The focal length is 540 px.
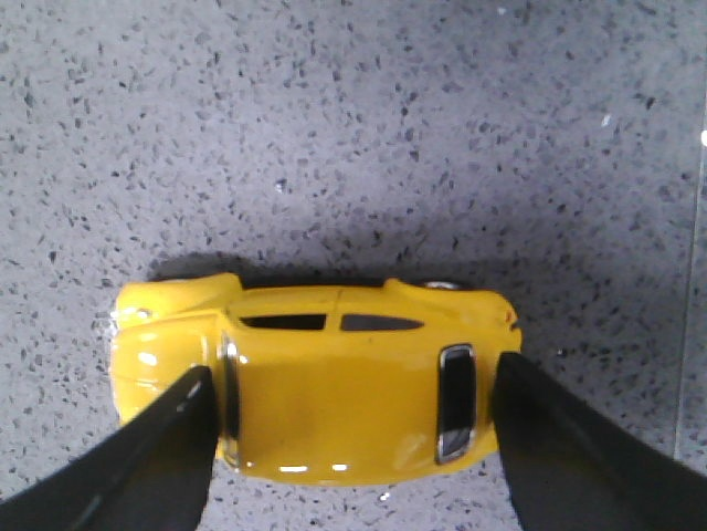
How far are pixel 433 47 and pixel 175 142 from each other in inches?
2.85

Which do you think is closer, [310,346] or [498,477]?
[310,346]

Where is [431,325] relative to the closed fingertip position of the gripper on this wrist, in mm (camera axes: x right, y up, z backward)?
(14, 16, 0)

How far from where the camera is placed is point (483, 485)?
0.504 ft

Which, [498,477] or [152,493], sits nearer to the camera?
[152,493]

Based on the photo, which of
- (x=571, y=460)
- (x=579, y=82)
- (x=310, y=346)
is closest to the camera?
(x=571, y=460)

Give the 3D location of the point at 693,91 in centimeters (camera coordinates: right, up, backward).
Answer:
(8.8, 4.1, -14.1)

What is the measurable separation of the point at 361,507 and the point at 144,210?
10.3 centimetres

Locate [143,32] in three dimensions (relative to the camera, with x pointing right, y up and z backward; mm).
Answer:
(-54, 57, -143)

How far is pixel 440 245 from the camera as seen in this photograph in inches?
5.77

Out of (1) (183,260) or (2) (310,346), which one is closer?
(2) (310,346)

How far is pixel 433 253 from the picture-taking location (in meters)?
0.147

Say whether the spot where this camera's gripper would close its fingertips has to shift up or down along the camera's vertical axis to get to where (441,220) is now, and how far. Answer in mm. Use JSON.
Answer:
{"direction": "up", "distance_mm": 41}

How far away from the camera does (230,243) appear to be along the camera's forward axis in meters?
0.148

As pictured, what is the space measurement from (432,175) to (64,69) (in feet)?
0.332

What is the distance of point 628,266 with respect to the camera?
14.6cm

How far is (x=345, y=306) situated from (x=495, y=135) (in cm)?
6.3

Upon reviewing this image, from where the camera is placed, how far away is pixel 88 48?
0.473ft

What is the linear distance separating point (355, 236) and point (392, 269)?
0.045ft

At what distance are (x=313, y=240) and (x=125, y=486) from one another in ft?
0.277

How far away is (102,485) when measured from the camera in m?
0.072

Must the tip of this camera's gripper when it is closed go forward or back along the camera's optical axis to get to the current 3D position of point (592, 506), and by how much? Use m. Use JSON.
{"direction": "back", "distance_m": 0.043}

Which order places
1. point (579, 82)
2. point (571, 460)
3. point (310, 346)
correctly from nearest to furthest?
point (571, 460), point (310, 346), point (579, 82)

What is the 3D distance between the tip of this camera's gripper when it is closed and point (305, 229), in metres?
0.051

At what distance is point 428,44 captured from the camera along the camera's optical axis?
14.1cm

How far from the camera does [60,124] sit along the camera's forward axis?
14.7 centimetres

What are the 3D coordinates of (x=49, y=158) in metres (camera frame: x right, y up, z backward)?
(-0.081, 0.025, -0.148)
